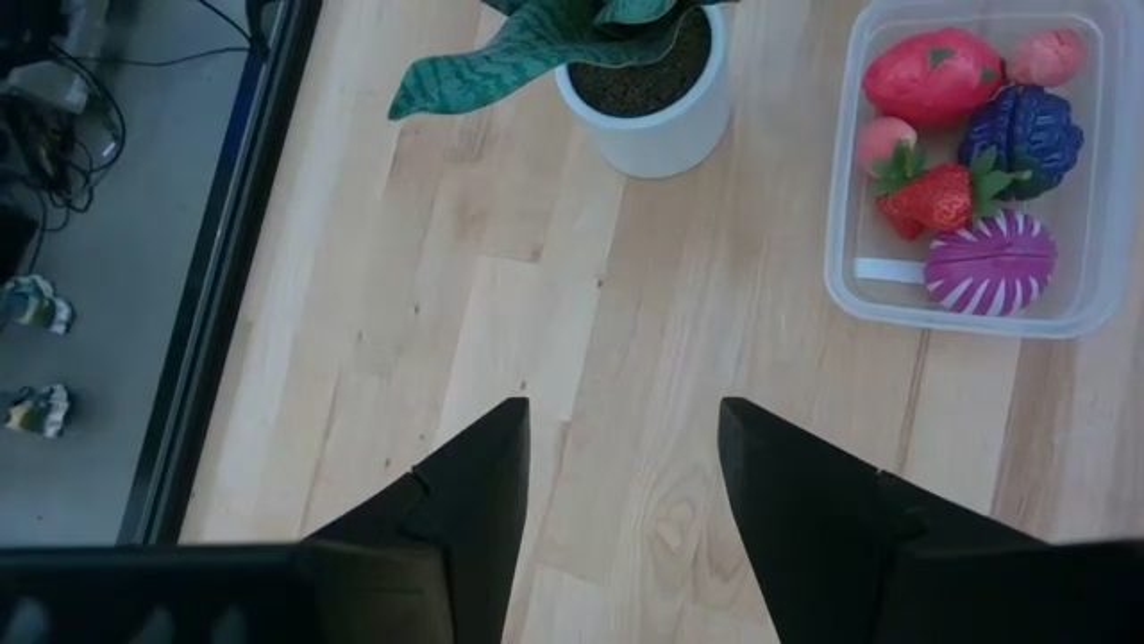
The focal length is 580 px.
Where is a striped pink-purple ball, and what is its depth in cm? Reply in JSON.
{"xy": [991, 265], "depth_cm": 27.7}
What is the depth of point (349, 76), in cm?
47.1
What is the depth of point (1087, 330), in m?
0.283
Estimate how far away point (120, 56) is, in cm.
188.6
